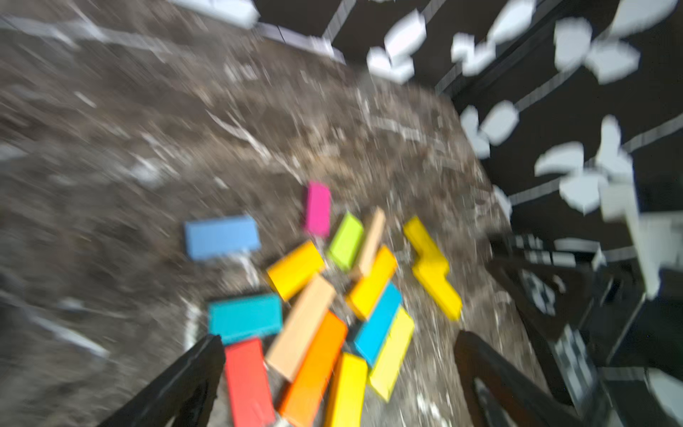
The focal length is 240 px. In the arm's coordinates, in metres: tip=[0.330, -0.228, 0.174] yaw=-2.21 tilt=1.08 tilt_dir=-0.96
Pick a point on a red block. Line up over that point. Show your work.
Red block: at (245, 368)
Spot straight below the gripper: (249, 349)
Gap right in the picture ≈ 0.000 m
Gap up in the picture ≈ -0.013 m
Picture right, in the arm's axes = (cos(yaw), sin(yaw)) = (cos(-2.21), sin(-2.21)) = (-0.597, -0.803)
Picture up, in the arm's axes = (-sin(yaw), cos(yaw)) = (0.803, -0.597)
Move = gap right × picture right + gap up × picture up = 0.000 × (-0.597, -0.803) + (-0.013) × (0.803, -0.597) = (-0.010, 0.008) m
New position = tip + move = (0.330, -0.228) + (-0.010, 0.008) = (0.320, -0.220) m
Length of the move = √((-0.010)² + 0.008²) = 0.013 m
Lined up before the move (within 0.02 m)? 0.013 < 0.02, so yes
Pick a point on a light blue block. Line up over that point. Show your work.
Light blue block: at (371, 337)
Spot straight below the gripper: (249, 349)
Gap right in the picture ≈ 0.132 m
Gap up in the picture ≈ 0.012 m
Picture right, in the arm's axes = (cos(yaw), sin(yaw)) = (cos(-2.21), sin(-2.21)) = (-0.597, -0.803)
Picture up, in the arm's axes = (-sin(yaw), cos(yaw)) = (0.803, -0.597)
Move = gap right × picture right + gap up × picture up = 0.132 × (-0.597, -0.803) + 0.012 × (0.803, -0.597) = (-0.069, -0.113) m
New position = tip + move = (0.330, -0.228) + (-0.069, -0.113) = (0.261, -0.341) m
Length of the move = √((-0.069)² + (-0.113)²) = 0.132 m
Lined up before the move (within 0.02 m)? 0.132 ≥ 0.02, so no
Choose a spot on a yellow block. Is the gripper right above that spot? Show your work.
Yellow block: at (392, 353)
Spot straight below the gripper: (249, 349)
Gap right in the picture ≈ 0.162 m
Gap up in the picture ≈ -0.003 m
Picture right, in the arm's axes = (cos(yaw), sin(yaw)) = (cos(-2.21), sin(-2.21)) = (-0.597, -0.803)
Picture up, in the arm's axes = (-sin(yaw), cos(yaw)) = (0.803, -0.597)
Move = gap right × picture right + gap up × picture up = 0.162 × (-0.597, -0.803) + (-0.003) × (0.803, -0.597) = (-0.099, -0.128) m
New position = tip + move = (0.330, -0.228) + (-0.099, -0.128) = (0.231, -0.356) m
Length of the move = √((-0.099)² + (-0.128)²) = 0.162 m
Lined up (within 0.02 m)? 0.162 ≥ 0.02, so no
